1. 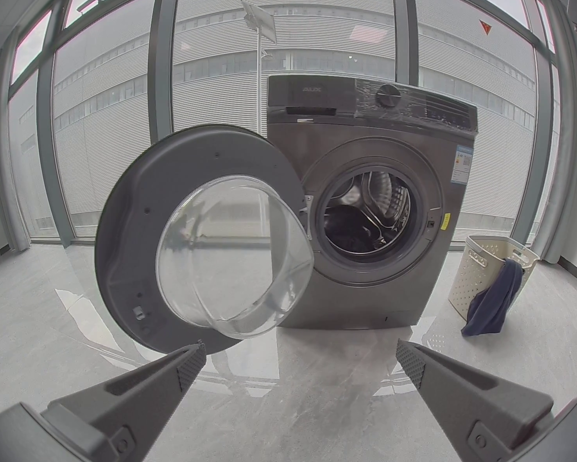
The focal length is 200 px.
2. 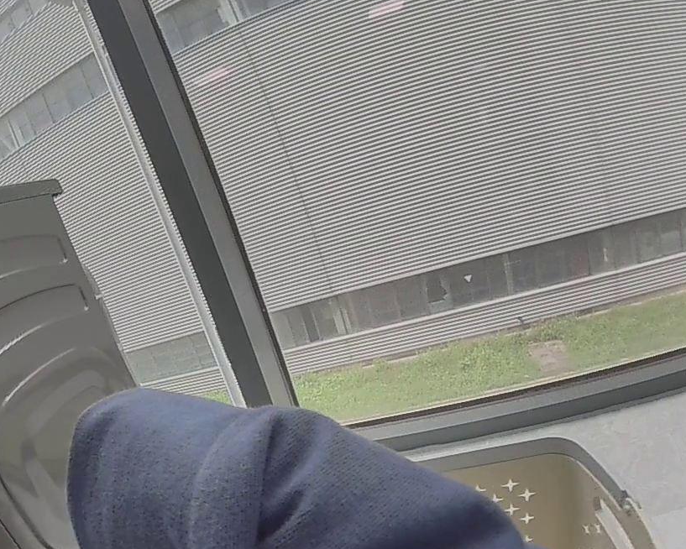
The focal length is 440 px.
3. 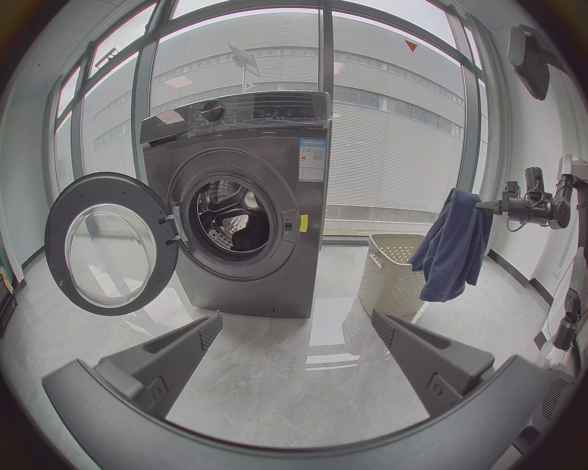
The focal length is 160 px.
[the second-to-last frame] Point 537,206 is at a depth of 100.6 cm.
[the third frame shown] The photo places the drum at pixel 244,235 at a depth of 71.2 cm.
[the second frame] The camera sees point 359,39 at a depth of 91.6 cm.
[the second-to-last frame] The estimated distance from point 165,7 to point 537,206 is 93.6 cm.
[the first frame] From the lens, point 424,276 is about 60.7 cm away.
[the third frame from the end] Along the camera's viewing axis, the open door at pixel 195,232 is 28.1 cm out.
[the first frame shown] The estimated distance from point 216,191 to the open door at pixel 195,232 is 7.2 cm.
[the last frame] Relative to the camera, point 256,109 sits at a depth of 32.5 cm.
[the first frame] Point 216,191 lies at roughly 30.6 cm from the camera.
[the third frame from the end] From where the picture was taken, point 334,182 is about 52.0 cm away.
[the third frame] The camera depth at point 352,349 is 54.4 cm.
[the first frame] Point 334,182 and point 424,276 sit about 45.6 cm from each other.
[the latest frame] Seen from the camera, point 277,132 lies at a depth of 35.4 cm.
